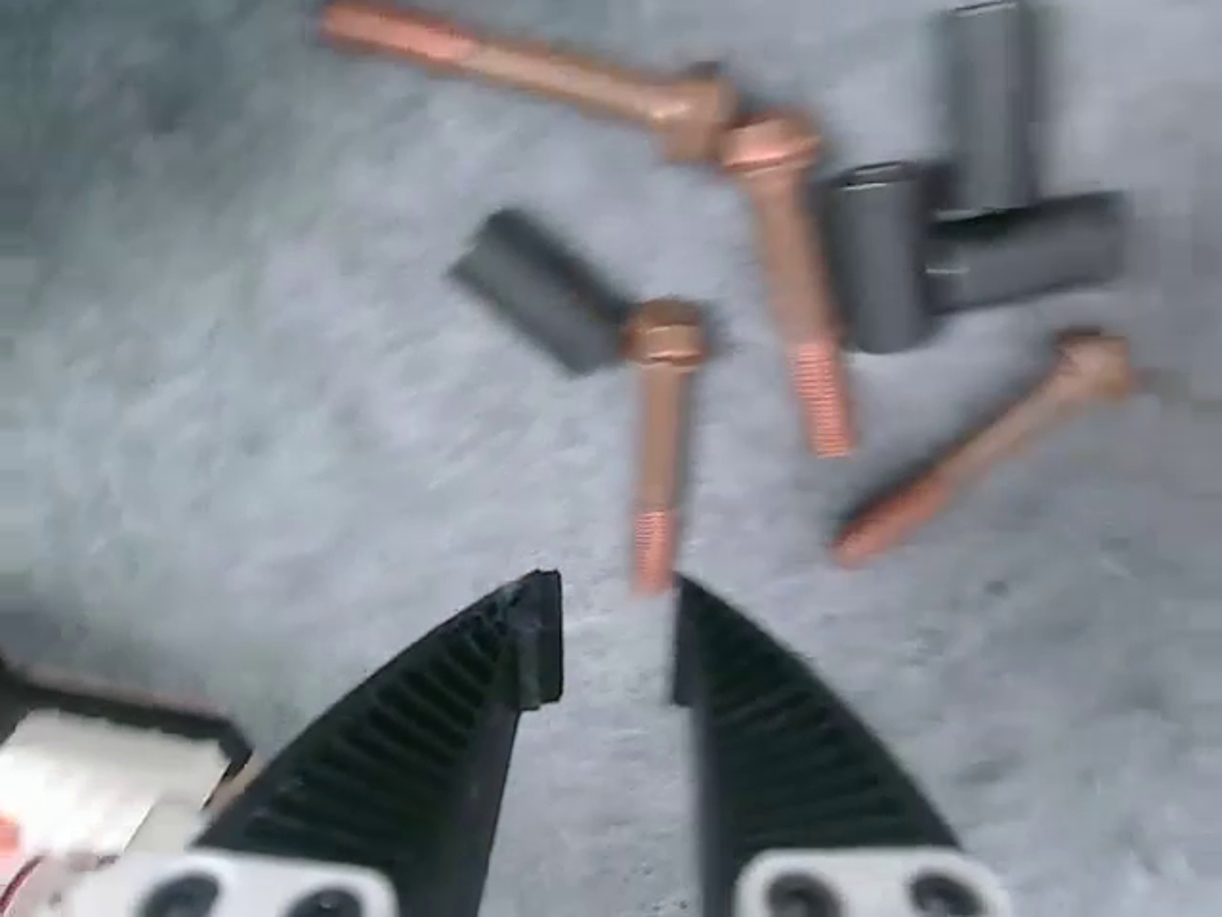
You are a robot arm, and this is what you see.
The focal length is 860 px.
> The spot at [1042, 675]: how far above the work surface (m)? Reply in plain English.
Its height is 0.000 meters.
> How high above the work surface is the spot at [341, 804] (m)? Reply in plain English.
Its height is 0.122 meters.
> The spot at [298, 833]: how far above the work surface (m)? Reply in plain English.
Its height is 0.126 meters.
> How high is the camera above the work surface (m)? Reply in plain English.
The camera is at 0.181 meters.
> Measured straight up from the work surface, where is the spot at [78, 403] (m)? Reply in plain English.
Its height is 0.000 meters.
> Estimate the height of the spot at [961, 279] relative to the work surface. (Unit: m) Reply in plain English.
It's 0.016 meters up.
